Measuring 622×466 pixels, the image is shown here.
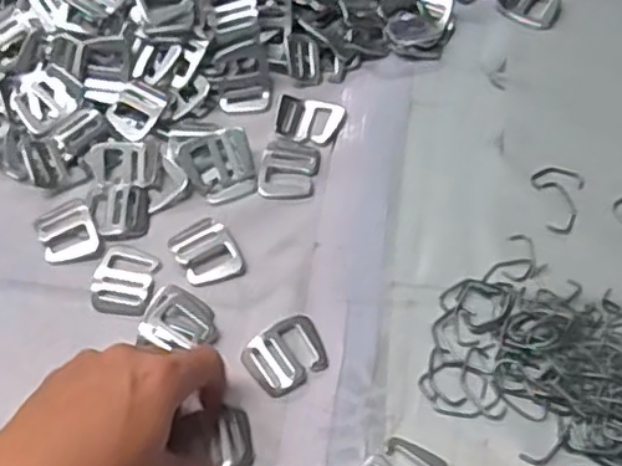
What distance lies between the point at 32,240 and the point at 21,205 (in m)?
0.029

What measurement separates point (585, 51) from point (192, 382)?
366 mm

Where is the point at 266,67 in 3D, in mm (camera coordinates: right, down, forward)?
(-31, -113, 532)

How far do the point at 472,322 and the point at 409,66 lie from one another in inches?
7.79

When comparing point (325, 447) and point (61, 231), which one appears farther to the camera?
point (61, 231)

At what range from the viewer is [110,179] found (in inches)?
19.35

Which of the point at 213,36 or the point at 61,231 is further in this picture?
the point at 213,36

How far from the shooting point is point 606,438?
0.398 m

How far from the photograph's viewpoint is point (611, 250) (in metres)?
0.463

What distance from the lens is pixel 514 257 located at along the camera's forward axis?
0.461 metres

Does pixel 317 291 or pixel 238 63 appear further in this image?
pixel 238 63

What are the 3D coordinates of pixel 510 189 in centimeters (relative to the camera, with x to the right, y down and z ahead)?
(12.4, -2.6, 48.8)

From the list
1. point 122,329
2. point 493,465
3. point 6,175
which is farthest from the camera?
point 6,175

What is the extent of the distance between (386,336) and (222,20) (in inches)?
9.75

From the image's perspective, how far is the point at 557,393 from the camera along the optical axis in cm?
41.4

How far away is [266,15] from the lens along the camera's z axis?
21.06 inches

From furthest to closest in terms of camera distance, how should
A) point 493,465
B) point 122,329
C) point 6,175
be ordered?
point 6,175 → point 122,329 → point 493,465

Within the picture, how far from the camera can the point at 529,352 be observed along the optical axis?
42.8 cm

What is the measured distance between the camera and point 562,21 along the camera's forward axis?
22.12 inches

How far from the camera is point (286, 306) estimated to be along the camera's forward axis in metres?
0.446

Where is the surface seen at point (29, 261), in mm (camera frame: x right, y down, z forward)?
(-175, 18, 461)

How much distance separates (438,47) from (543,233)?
0.531 feet

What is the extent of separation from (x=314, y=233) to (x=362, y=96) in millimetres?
114
